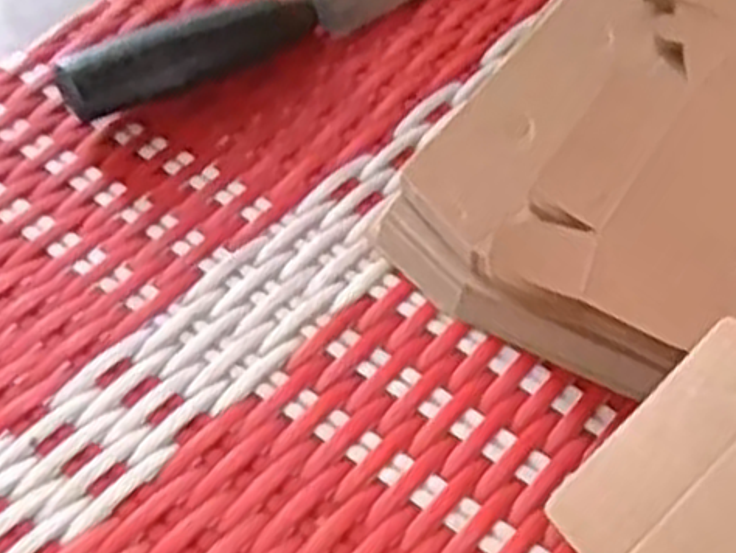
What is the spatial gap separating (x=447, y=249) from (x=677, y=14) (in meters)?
0.151

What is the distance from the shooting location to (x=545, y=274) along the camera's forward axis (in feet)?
1.224

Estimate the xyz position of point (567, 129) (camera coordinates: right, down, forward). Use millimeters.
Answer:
(74, -54, 423)

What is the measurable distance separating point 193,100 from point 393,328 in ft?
0.438

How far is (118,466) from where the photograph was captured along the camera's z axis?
0.360m

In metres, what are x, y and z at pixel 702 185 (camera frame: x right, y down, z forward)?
(0.119, -0.032, 0.402)

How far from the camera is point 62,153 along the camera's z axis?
0.456 meters

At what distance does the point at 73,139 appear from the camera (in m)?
0.460

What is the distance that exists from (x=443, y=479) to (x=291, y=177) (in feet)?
0.471

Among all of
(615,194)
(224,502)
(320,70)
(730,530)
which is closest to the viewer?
(730,530)

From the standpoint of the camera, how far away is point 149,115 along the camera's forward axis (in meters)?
0.460

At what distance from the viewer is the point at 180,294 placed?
0.408 meters

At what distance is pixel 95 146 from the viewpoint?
45.6 cm

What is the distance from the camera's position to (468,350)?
1.289ft

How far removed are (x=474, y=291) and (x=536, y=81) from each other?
0.098 meters

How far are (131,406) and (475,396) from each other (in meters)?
0.112

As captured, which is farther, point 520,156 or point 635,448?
point 520,156

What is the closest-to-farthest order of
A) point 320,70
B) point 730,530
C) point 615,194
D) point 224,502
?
point 730,530
point 224,502
point 615,194
point 320,70

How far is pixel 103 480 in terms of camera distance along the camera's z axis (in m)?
0.358

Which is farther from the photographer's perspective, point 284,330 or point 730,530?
point 284,330

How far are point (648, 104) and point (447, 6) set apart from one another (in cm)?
11.8

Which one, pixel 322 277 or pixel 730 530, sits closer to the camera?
pixel 730 530

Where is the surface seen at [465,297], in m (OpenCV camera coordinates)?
(0.034, 0.007, 0.397)
